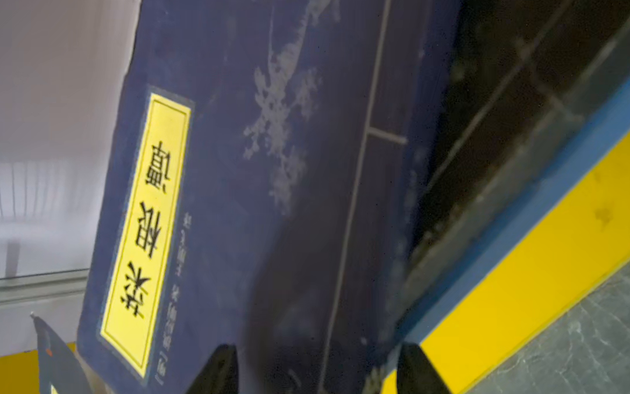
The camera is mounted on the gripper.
**What's the 3D distance the point at <581, 363> to the point at <286, 176>?**
18.7 centimeters

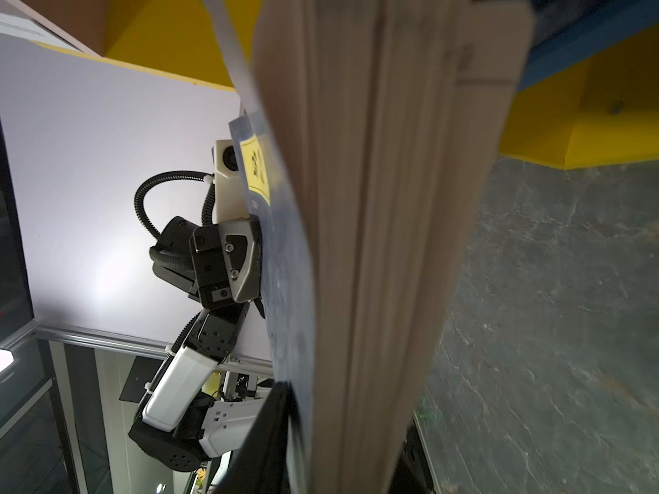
**What's the 3D distance the point at <154, 300> to the point at <103, 332>?**
20.1 centimeters

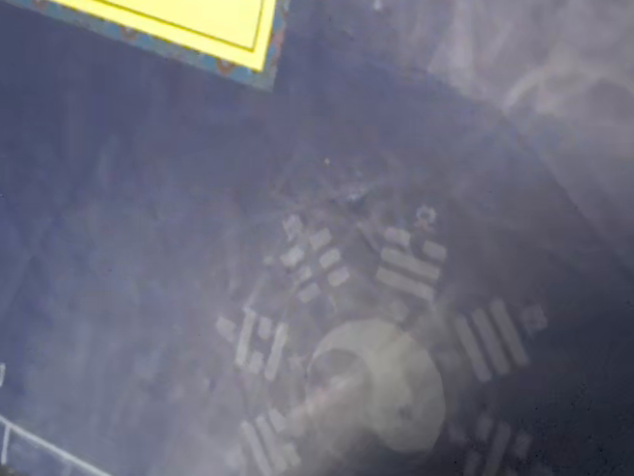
**What's the 3D distance the point at <592, 254> to the point at <619, 264>?**
0.4 centimeters

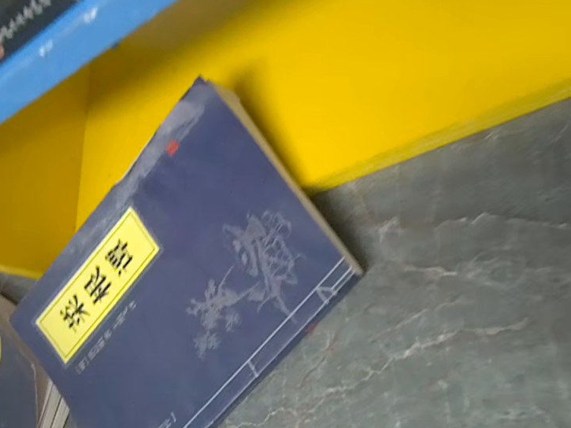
**What's the 3D distance the point at <371, 219> to the point at <346, 345>?**
5.6 centimeters

